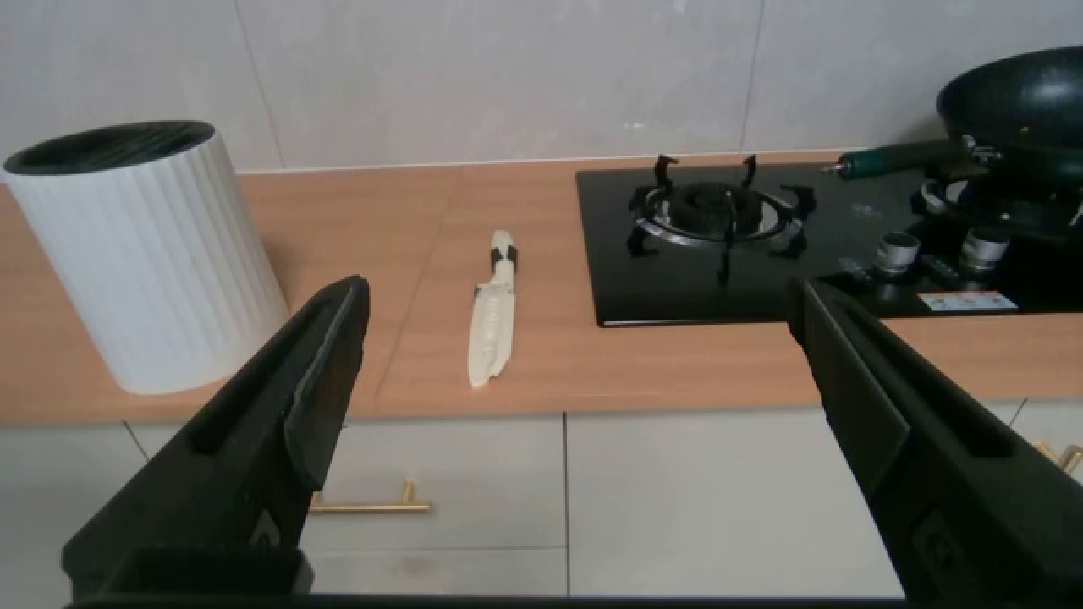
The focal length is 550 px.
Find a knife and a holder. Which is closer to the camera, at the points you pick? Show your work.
Knife: at (491, 313), depth ≈ 50.8 cm
Holder: at (153, 237), depth ≈ 41.0 cm
Compare the depths: 41.0 < 50.8
Closer to the camera: holder
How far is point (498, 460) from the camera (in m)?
0.54
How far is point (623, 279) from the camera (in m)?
0.56
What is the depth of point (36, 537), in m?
0.62
